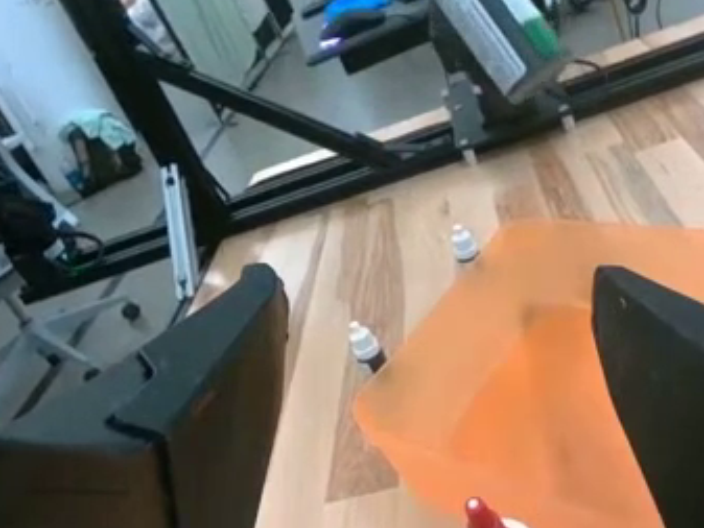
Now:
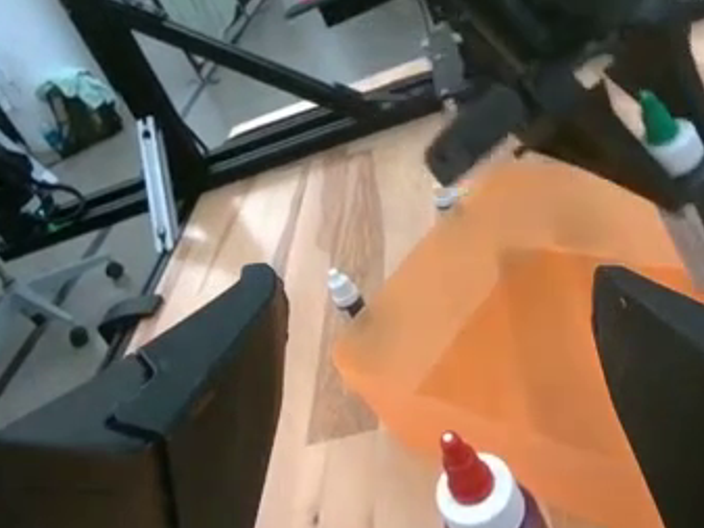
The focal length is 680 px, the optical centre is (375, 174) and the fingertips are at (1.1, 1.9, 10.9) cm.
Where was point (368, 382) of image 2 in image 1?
[389, 438]
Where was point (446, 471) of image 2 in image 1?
out of view
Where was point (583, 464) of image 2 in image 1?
out of view
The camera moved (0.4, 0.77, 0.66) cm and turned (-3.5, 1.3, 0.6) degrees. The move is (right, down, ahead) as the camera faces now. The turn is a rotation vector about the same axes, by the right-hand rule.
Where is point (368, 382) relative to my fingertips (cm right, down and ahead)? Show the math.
Same point in image 1: (389, 438)
Lens distortion: small
Corrected for the turn = (389, 438) rotated by (3.5, -1.3, -0.6) degrees = (376, 391)
Shift in y = 391 - 382 = 9 px, too small to triangulate
Depth by eye ≈ 34.3 cm
Right of the camera = (x - centre x) · depth / focal length = (368 - 375) · 34.3 / 680 = -0.4 cm
Down from the camera = (y - centre y) · depth / focal length = (382 - 174) · 34.3 / 680 = 10.5 cm
From the fingertips = (right, down, depth) - fingertips = (-0.4, 10.5, 34.3) - (1.1, 1.9, 10.9) = (-1.5, 8.6, 23.4) cm
Between the fingers? no
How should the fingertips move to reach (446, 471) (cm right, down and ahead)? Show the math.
Same point in image 1: out of view, so can't triangulate
Depth by eye ≈ 21.9 cm
Right of the camera = (x - centre x) · depth / focal length = (446 - 375) · 21.9 / 680 = 2.3 cm
Down from the camera = (y - centre y) · depth / focal length = (471 - 174) · 21.9 / 680 = 9.6 cm
From the fingertips = (right, down, depth) - fingertips = (2.3, 9.6, 21.9) - (1.1, 1.9, 10.9) = (1.2, 7.7, 11.0) cm
Between the fingers? no
